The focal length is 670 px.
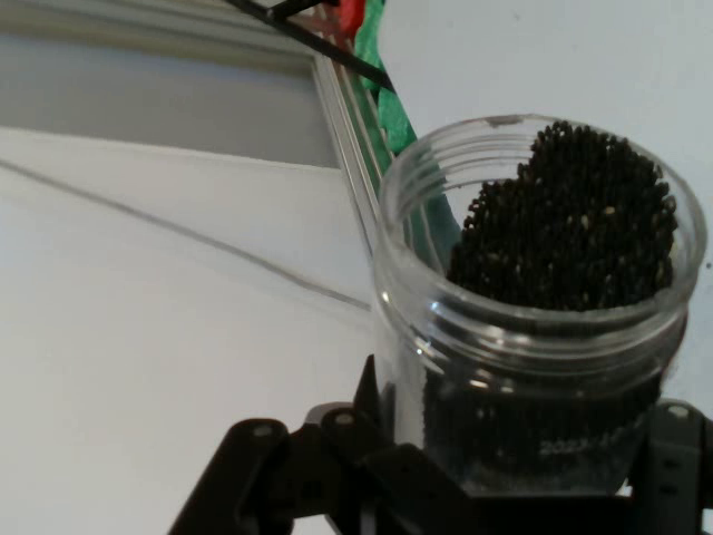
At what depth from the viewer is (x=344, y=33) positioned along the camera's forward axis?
1.05 meters

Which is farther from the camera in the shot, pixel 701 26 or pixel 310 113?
pixel 310 113

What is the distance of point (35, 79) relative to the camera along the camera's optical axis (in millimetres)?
854

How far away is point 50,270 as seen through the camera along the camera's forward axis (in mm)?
671

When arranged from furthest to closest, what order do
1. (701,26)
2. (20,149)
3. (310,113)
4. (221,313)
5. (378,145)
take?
(310,113) > (378,145) > (20,149) > (221,313) > (701,26)

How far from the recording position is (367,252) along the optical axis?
0.81 meters

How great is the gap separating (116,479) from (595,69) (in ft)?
1.53

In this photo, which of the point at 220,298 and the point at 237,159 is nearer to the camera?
the point at 220,298

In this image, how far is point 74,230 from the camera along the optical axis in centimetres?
71.5

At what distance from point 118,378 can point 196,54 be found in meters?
0.57

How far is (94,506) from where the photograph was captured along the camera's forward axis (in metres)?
0.53

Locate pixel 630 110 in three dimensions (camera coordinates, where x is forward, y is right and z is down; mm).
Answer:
(396, 159, -91)

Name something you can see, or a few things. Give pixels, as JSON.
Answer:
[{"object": "jar", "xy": [535, 323]}]

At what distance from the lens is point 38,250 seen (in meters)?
0.68

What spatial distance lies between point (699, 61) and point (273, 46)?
0.81m

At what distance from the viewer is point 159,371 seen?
2.060 feet

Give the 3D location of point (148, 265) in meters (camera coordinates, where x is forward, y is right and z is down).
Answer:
(0.713, -0.219, -0.002)

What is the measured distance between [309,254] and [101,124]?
30.8 cm
